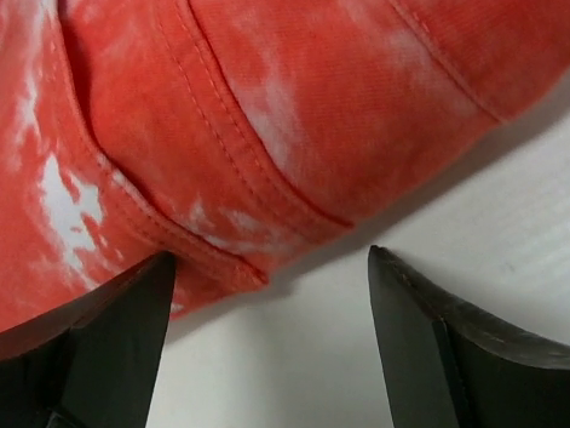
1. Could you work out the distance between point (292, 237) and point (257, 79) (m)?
It's about 0.044 meters.
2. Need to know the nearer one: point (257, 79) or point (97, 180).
Going with point (257, 79).
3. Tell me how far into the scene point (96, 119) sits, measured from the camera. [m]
The depth is 0.128 meters.
